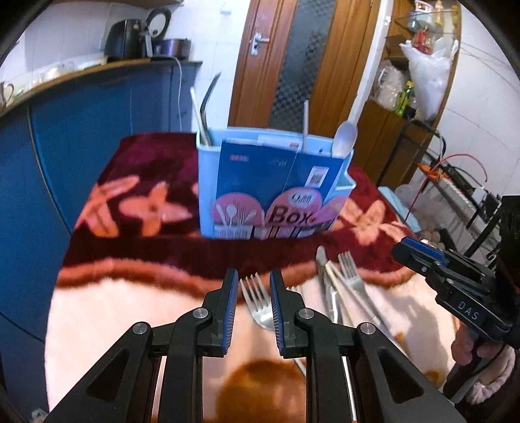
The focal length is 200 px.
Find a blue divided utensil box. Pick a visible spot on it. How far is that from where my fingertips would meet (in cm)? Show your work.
Where the fingertips would meet: at (255, 274), depth ≈ 13.1 cm
Blue divided utensil box: at (242, 200), depth ≈ 19.1 cm
Ahead = object depth - fingertip depth = 19.1 - 13.1 = 6.0 cm
Right of the fingertips ≈ -1.2 cm
Down from the fingertips ≈ -5.6 cm
Total distance = √(ahead² + right² + down²) = √(6.0² + (-1.2)² + (-5.6)²) = 8.3 cm
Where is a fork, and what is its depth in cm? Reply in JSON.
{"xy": [257, 298], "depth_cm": 18.2}
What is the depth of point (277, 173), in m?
0.177
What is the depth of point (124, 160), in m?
0.308
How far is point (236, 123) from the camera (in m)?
1.355
